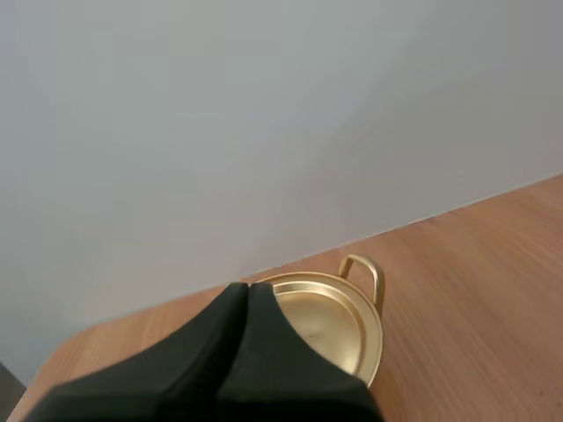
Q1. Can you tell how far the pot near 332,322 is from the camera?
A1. 27.1 centimeters

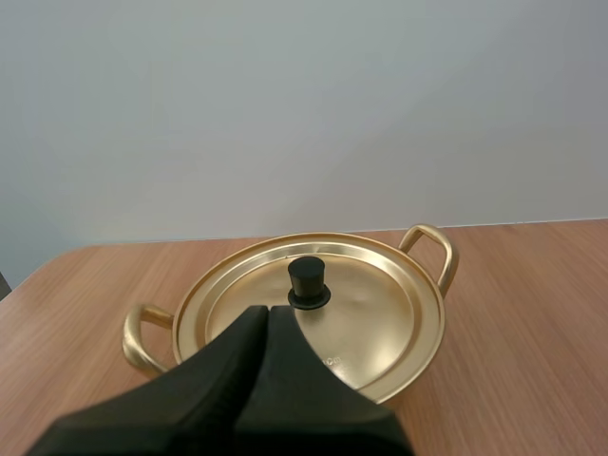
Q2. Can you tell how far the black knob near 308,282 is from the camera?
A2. 20.8 centimeters

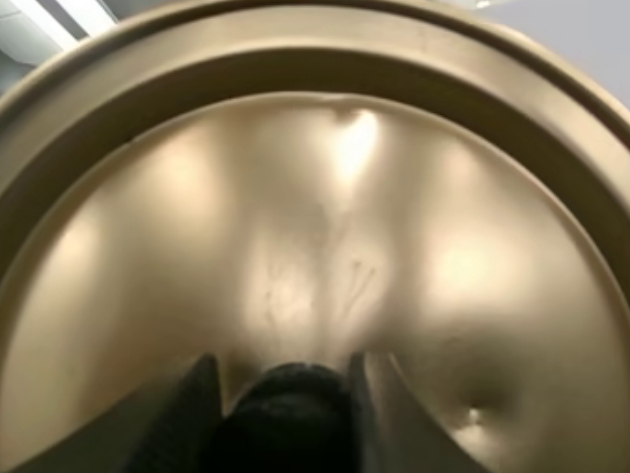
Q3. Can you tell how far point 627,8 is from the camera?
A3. 48.7 centimeters

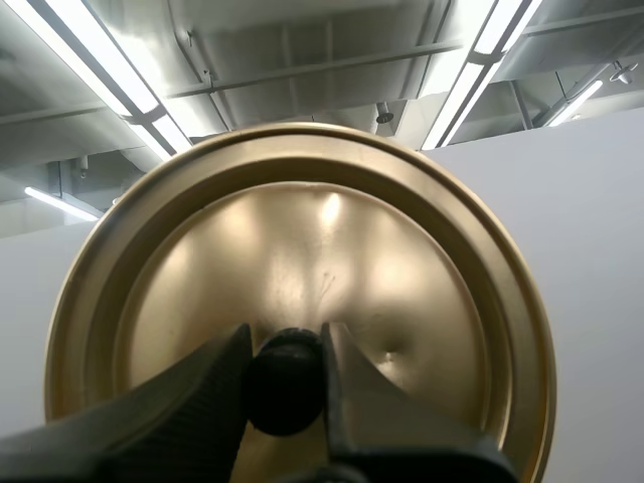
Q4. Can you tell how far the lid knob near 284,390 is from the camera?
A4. 11.2 centimeters

